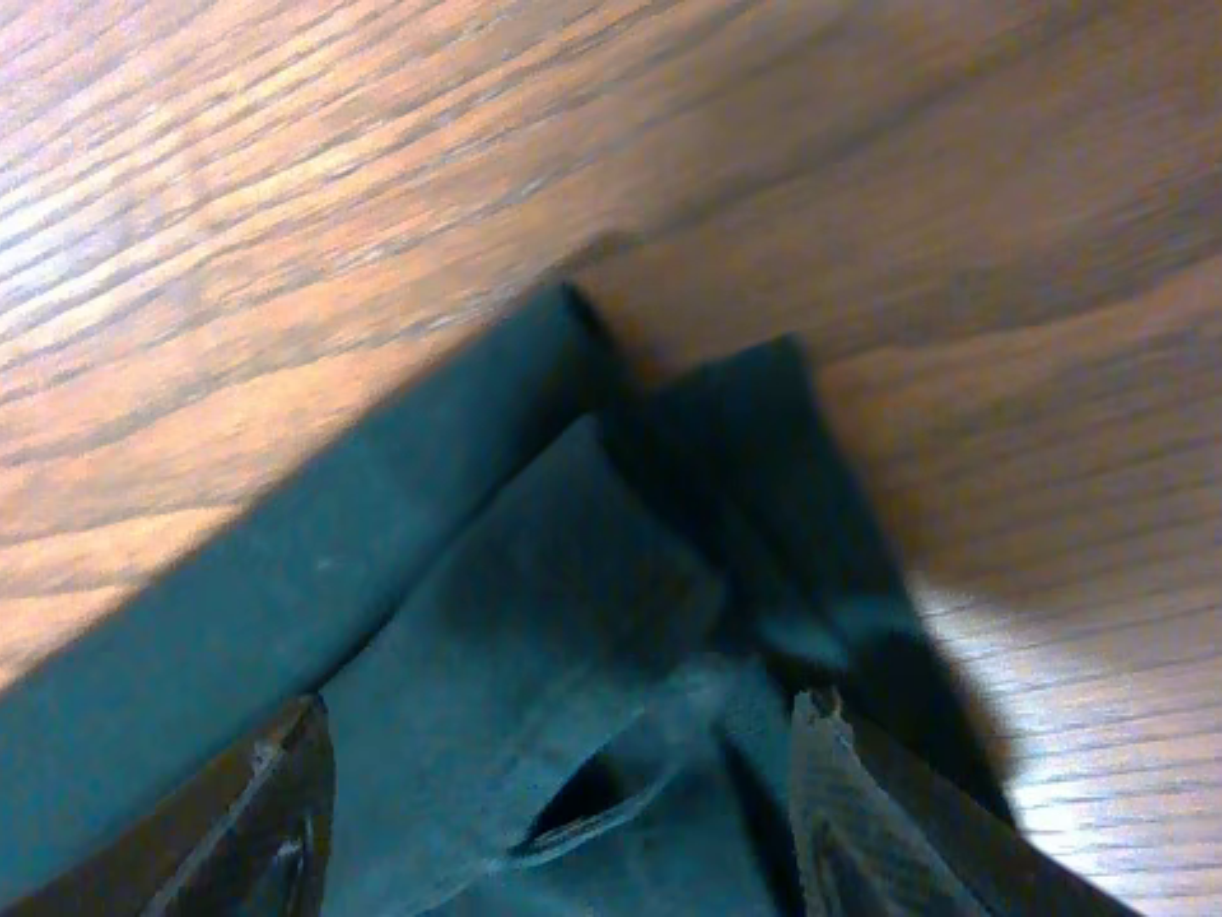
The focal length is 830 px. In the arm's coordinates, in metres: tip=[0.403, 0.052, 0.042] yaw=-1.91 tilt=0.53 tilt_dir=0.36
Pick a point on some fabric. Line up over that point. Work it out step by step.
Fabric: pixel (558, 574)
Where the gripper would land: (648, 659)
Gap right in the picture ≈ -0.015 m
Gap up in the picture ≈ 0.013 m
Picture right, in the arm's axes = (cos(yaw), sin(yaw)) = (cos(-1.91), sin(-1.91)) = (-0.333, -0.943)
Picture up, in the arm's axes = (-sin(yaw), cos(yaw)) = (0.943, -0.333)
Move = gap right * picture right + gap up * picture up = -0.015 * (-0.333, -0.943) + 0.013 * (0.943, -0.333) = (0.017, 0.010) m
New position = tip + move = (0.403, 0.052) + (0.017, 0.010) = (0.420, 0.062) m
Length of the move = sqrt(0.017^2 + 0.010^2) = 0.01972 m
Lined up before moving (within 0.02 m)? 0.01972 < 0.02, so yes
